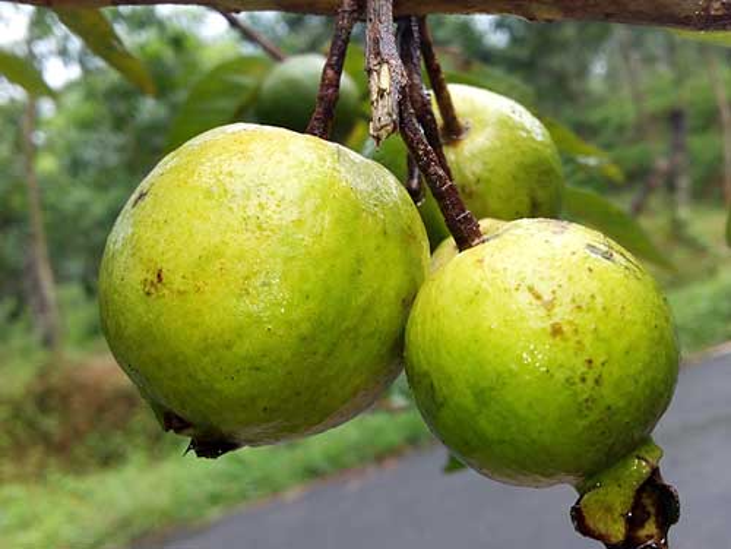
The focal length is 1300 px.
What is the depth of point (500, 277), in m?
0.265
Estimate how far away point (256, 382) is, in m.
0.263
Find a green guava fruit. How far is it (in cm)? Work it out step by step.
Location: (260, 286)
Edges: (146, 397), (383, 169)
Size in the image = √((383 − 146)² + (397 − 169)²) = 329 px
Real size ≈ 6.8 cm
Depth = focal length × real size / size in the image = 1300 × 6.8 / 329 = 26.9 cm
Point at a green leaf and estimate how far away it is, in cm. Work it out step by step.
Location: (611, 223)
Edges: (565, 191), (671, 264)
Size in the image = √((671 − 565)² + (264 − 191)²) = 129 px
Real size ≈ 4.4 cm
Depth = focal length × real size / size in the image = 1300 × 4.4 / 129 = 44.3 cm
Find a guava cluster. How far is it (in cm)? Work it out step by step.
Location: (367, 297)
Edges: (104, 254), (674, 346)
Size in the image = √((674 − 104)² + (346 − 254)²) = 577 px
Real size ≈ 11.8 cm
Depth = focal length × real size / size in the image = 1300 × 11.8 / 577 = 26.6 cm
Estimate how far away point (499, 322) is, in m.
0.261
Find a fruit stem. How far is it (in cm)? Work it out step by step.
Location: (429, 141)
Edges: (399, 21), (464, 249)
Size in the image = √((464 − 399)² + (249 − 21)²) = 237 px
Real size ≈ 5.1 cm
Depth = focal length × real size / size in the image = 1300 × 5.1 / 237 = 28.0 cm
